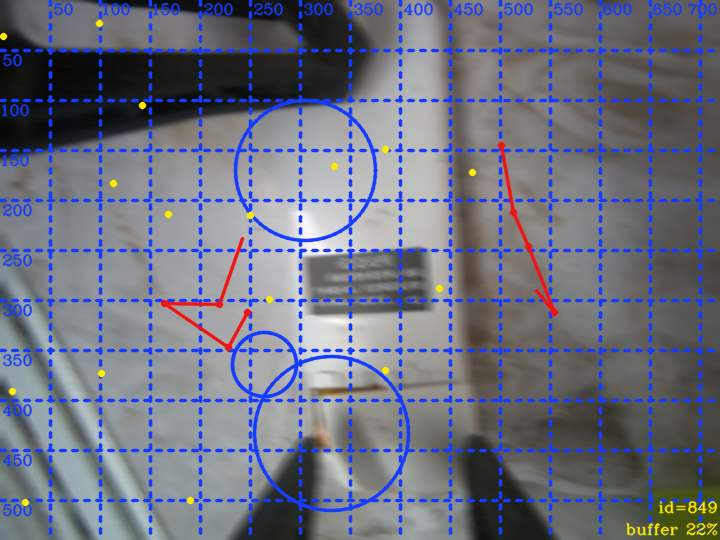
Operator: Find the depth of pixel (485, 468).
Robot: Roughly 7.7 centimeters from the viewpoint.
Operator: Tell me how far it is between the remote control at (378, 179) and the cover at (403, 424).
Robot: 6.9 centimeters
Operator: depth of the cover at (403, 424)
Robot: It's about 10.0 centimeters away.
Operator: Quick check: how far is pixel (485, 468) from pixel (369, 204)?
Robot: It's about 7.0 centimeters.
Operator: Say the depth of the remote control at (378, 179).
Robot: Roughly 9.2 centimeters from the viewpoint.
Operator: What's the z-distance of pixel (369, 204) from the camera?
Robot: Roughly 9.4 centimeters.
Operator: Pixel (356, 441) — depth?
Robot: It's about 10.4 centimeters away.
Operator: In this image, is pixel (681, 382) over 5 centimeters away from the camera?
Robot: Yep
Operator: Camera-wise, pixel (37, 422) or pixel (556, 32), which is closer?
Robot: Pixel (556, 32) sits closer.
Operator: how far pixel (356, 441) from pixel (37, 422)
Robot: The distance is about 16.7 centimeters.
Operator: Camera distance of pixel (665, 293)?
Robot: About 9.1 centimeters.
